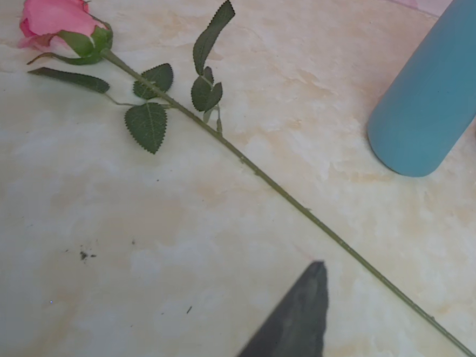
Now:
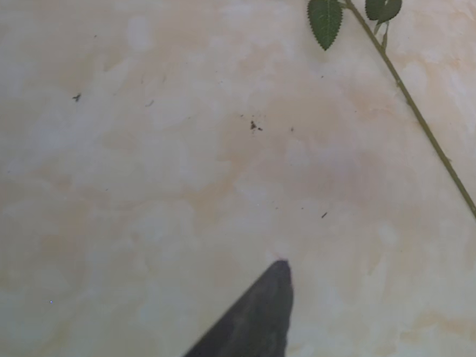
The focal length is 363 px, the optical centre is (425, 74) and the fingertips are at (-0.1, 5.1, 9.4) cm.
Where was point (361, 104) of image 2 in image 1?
[207, 191]
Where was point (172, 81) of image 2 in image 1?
out of view
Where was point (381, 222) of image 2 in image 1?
[253, 291]
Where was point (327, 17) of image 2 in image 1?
[150, 122]
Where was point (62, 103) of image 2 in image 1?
out of view
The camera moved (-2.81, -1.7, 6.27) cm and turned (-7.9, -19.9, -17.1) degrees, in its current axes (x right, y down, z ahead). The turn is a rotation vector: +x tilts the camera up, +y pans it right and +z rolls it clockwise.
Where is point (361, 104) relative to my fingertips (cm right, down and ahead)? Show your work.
In image 1: (207, 191)
Lens distortion: small, but non-square pixels can throw off triangulation
Estimated depth ≈ 29.0 cm
Right of the camera ≈ -5.1 cm
Down from the camera ≈ 2.2 cm
From the fingertips = (right, down, depth) - fingertips = (-5.1, 2.2, 29.0) - (-0.1, 5.1, 9.4) = (-5.0, -2.9, 19.6) cm
Would the fingertips close on that exact spot? no
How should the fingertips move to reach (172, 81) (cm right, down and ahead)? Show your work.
In image 1: out of view, so can't triangulate
Estimated depth ≈ 23.9 cm
Right of the camera = (x - centre x) × depth / focal length = (172 - 425) × 23.9 / 363 = -16.7 cm
Down from the camera = (y - centre y) × depth / focal length = (81 - 74) × 23.9 / 363 = 0.5 cm
From the fingertips = (right, down, depth) - fingertips = (-16.7, 0.5, 23.9) - (-0.1, 5.1, 9.4) = (-16.6, -4.6, 14.5) cm
Would the fingertips close on that exact spot? no
